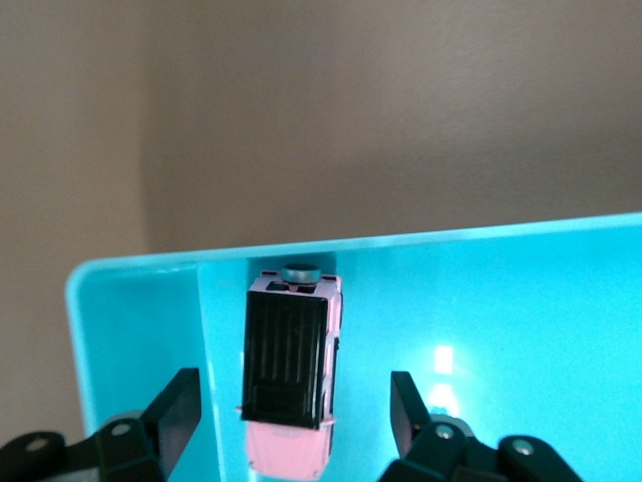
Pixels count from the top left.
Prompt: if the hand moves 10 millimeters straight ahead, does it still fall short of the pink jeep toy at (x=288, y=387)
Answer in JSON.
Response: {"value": true}

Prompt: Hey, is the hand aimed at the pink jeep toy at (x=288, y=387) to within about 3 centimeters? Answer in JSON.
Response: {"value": true}

